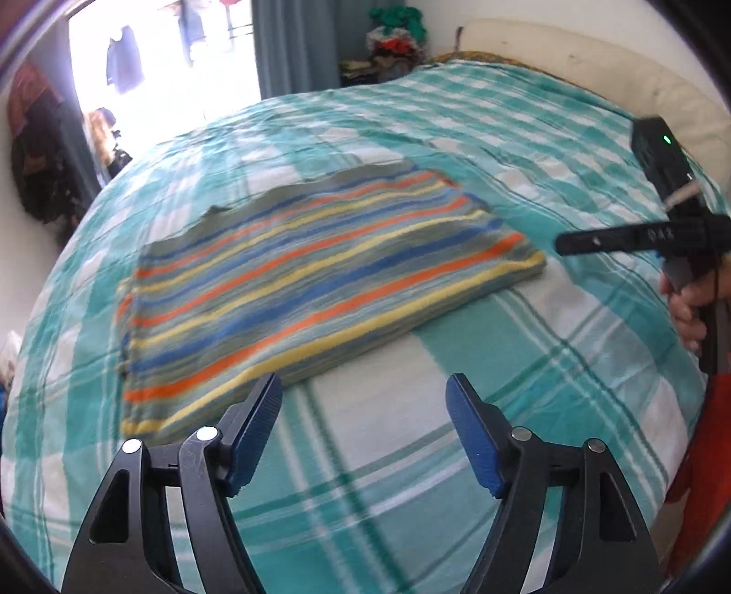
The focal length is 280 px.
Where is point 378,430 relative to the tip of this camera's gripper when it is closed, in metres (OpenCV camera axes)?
(0.009, 0.032, 0.006)

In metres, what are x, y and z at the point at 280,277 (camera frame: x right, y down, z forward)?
(-0.069, -0.022, 0.232)

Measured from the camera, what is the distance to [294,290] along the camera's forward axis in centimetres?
21.9

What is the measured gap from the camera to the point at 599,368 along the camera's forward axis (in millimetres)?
142

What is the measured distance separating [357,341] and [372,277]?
0.208ft

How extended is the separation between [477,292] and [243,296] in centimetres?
18.6

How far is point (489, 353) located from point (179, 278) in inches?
11.49

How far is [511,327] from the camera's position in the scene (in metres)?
0.173

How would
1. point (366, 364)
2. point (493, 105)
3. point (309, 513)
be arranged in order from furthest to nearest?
point (493, 105) > point (366, 364) > point (309, 513)

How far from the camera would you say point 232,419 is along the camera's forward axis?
0.079m

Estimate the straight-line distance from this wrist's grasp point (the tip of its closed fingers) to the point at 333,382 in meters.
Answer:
0.037

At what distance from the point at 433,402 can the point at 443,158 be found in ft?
1.319

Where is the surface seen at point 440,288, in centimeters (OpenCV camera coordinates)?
(5.8, -1.1, 20.1)

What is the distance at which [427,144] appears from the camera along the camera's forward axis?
45.7cm

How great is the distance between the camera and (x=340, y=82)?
1672 millimetres

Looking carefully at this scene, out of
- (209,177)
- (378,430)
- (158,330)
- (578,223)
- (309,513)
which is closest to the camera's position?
(309,513)

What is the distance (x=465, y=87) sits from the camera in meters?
0.912

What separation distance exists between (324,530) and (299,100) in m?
1.370

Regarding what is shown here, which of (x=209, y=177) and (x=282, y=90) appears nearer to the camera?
(x=209, y=177)

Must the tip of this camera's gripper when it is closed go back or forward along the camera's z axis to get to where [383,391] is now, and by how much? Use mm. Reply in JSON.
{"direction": "forward", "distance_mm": 23}

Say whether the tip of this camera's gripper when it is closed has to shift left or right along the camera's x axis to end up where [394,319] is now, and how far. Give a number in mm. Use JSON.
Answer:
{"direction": "right", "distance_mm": 22}

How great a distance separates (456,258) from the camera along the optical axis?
0.223 m

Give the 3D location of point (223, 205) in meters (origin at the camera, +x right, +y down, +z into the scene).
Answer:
(-0.187, -0.132, 0.333)

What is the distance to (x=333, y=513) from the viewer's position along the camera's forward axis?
10.7 cm

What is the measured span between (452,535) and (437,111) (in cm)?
95.4

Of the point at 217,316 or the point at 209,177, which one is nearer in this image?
the point at 217,316

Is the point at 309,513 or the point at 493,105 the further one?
the point at 493,105
